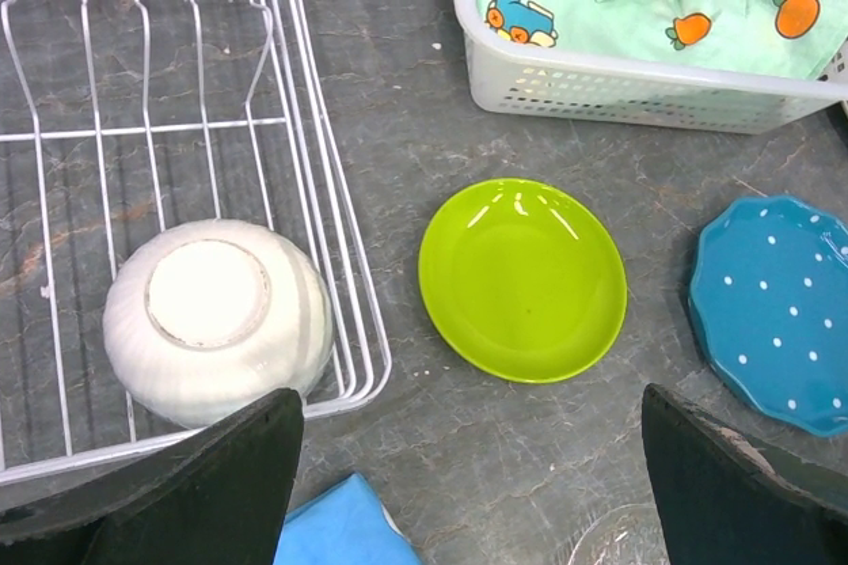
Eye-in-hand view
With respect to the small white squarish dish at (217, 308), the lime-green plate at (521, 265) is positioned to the right in the frame.
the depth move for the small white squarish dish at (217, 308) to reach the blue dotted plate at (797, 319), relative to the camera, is farther
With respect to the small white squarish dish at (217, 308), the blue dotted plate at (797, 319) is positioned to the right in the frame.
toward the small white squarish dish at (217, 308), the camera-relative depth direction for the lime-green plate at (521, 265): closer
